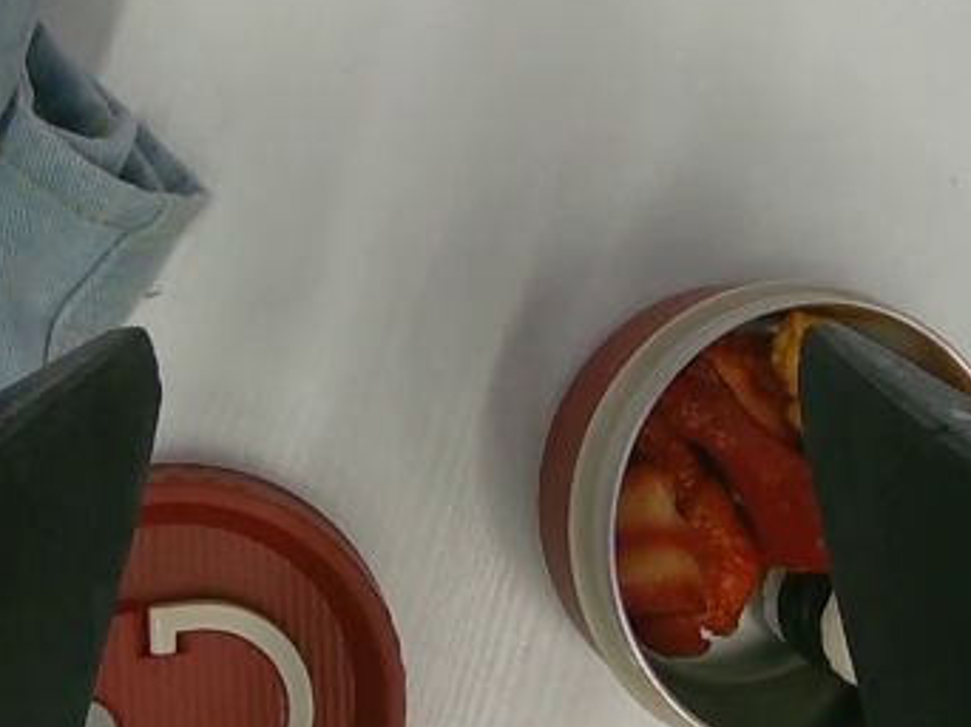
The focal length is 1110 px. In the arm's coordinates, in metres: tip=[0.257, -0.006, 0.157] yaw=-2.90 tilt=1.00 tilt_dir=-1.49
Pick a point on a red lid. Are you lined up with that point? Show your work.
Red lid: pixel (248, 700)
Spot straight below the gripper: (346, 338)
Offset right in the image ≈ -0.025 m
Offset up in the image ≈ -0.085 m
Image right, in the arm's axes = (cos(yaw), sin(yaw)) = (cos(-2.90), sin(-2.90)) = (-0.971, -0.239)
Image up, in the arm's axes = (-sin(yaw), cos(yaw)) = (0.239, -0.971)
Move = offset right * image right + offset up * image up = -0.025 * (-0.971, -0.239) + (-0.085) * (0.239, -0.971) = (0.004, 0.089) m
Goal = tip + move = (0.257, -0.006) + (0.004, 0.089) = (0.261, 0.083) m
Length of the move = sqrt(0.004^2 + 0.089^2) = 0.089 m
Lined up (within 0.02 m)? 0.089 >= 0.02, so no
